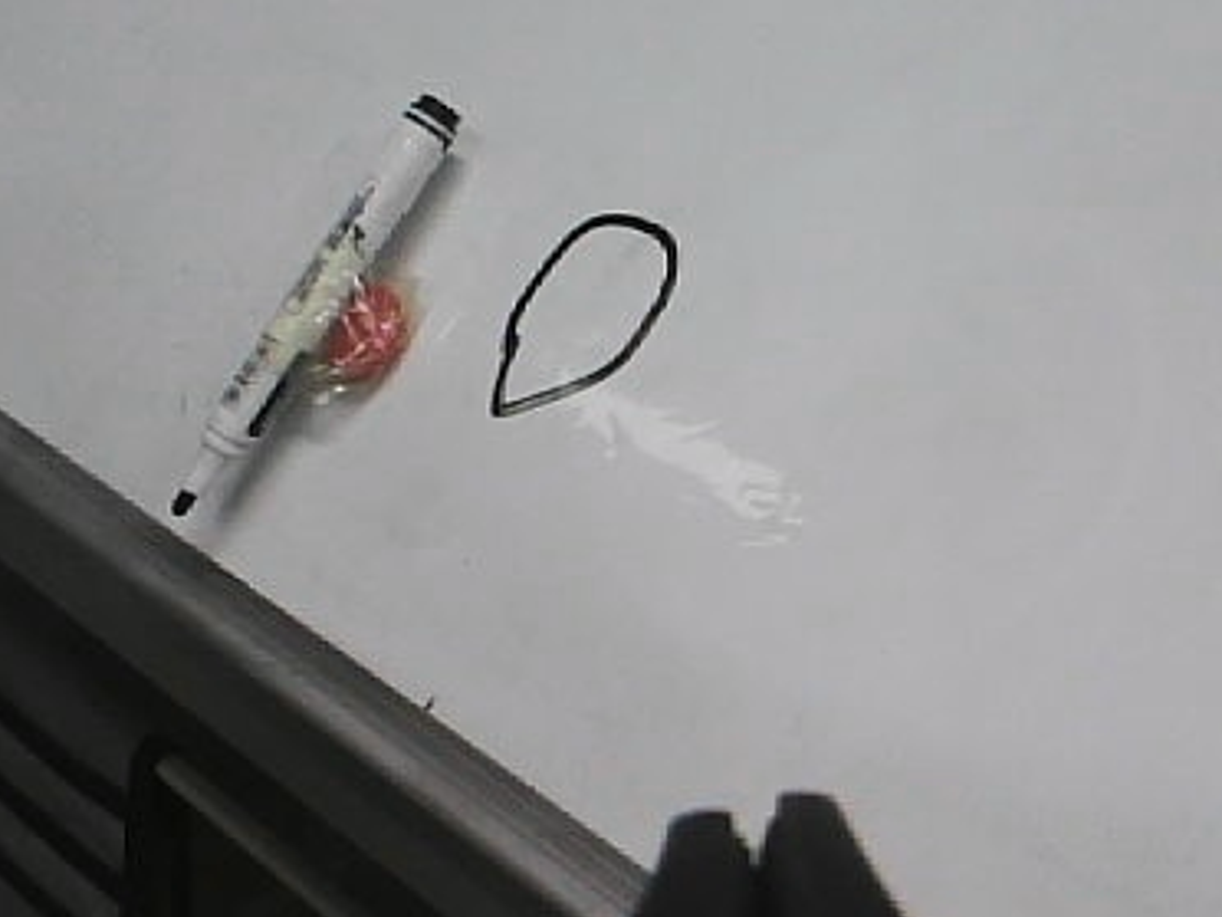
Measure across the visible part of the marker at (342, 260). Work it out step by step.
Physical size ≈ 14.1 cm
Edge pixels: (178, 514), (443, 106)
Apparent size = √((443 - 178)² + (514 - 106)²) = 487 px
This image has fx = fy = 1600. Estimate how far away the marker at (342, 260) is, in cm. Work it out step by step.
Distance = focal length · physical size / apparent size = 1600 · 14.1 / 487 = 46.3 cm
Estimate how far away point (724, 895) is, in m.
0.096
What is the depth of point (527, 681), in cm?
41.4
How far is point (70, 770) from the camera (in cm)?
61.4
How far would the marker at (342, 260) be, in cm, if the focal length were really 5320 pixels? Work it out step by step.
Distance = focal length · physical size / apparent size = 5320 · 14.1 / 487 = 154.0 cm
